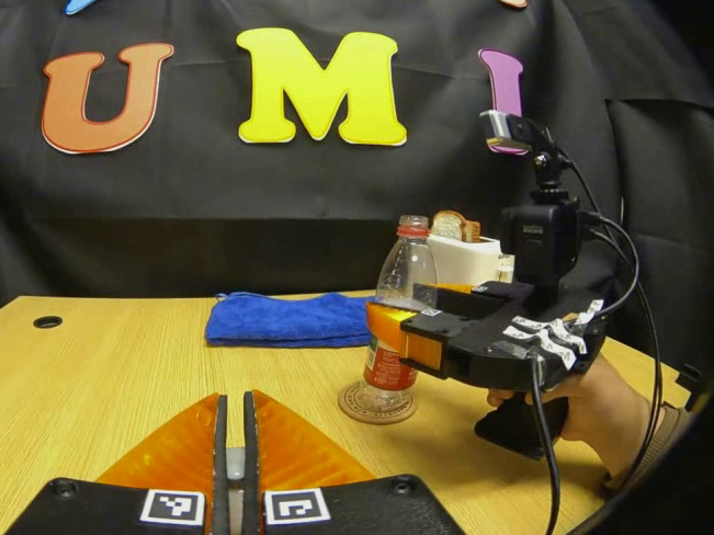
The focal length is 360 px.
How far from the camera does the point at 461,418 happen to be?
34.2 centimetres

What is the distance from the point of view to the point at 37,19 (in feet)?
1.175

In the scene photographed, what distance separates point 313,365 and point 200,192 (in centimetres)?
40.8

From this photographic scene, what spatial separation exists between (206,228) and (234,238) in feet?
0.185

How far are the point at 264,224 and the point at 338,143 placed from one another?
9.13 inches

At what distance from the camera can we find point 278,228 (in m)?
0.641

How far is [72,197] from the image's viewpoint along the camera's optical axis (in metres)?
0.495

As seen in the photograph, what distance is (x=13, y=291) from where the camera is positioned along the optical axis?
48.0cm

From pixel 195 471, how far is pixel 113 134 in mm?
703

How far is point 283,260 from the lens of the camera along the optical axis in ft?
2.176

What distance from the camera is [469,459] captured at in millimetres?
273

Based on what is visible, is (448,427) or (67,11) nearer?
(448,427)

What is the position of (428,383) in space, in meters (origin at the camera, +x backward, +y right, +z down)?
(-0.412, 0.098, 0.159)

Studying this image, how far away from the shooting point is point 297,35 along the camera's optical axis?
1.911 ft

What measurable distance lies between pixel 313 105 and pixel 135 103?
1.183 ft

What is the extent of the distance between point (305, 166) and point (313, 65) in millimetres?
249

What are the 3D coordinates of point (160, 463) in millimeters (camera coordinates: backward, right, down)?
(-76, -51, 67)

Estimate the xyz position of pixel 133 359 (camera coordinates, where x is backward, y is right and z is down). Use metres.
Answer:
(-0.370, -0.278, 0.142)

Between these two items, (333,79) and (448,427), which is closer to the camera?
(448,427)

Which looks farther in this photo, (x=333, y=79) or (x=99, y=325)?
(x=333, y=79)

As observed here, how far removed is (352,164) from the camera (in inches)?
25.97
